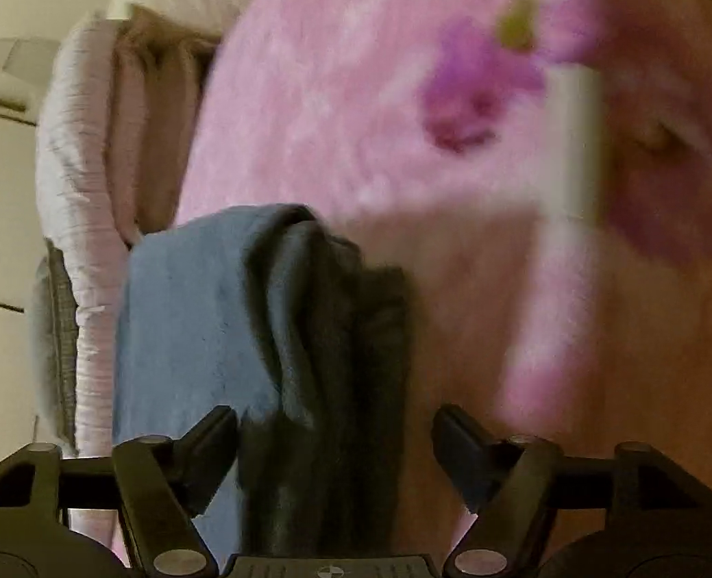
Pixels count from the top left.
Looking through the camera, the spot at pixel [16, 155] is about 195.9 centimeters away.
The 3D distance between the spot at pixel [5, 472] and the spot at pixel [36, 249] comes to 240.2 centimeters.
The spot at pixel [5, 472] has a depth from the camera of 6.7 centimeters.
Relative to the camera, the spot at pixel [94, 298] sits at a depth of 78.8 centimeters.
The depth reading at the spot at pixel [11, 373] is 196.6 centimeters.
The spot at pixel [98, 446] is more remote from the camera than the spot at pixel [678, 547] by 73.1 centimeters.
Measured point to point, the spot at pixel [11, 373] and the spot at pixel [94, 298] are 168.7 centimeters apart.
